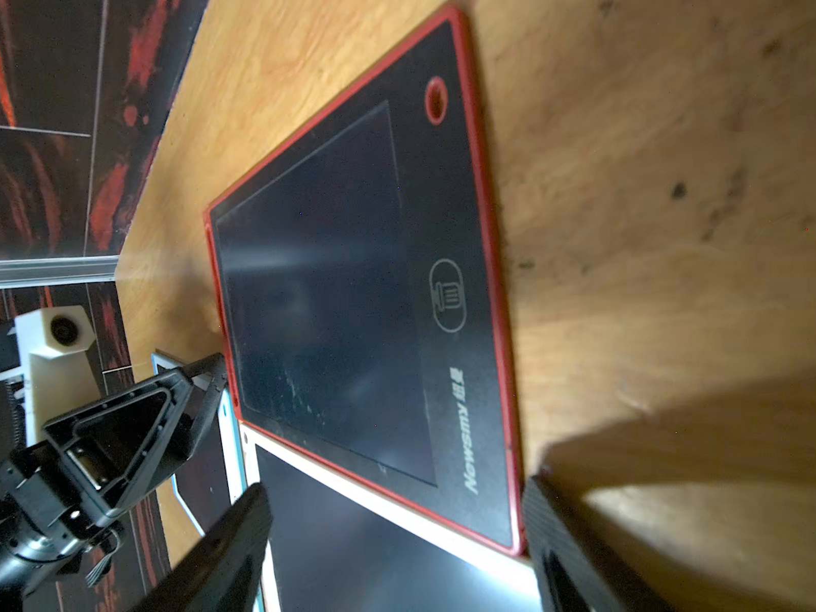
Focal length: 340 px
How far are the tips of the gripper jaws from the white-framed tablet at 370,550 in inches? Answer in JSON. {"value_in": 3.0}
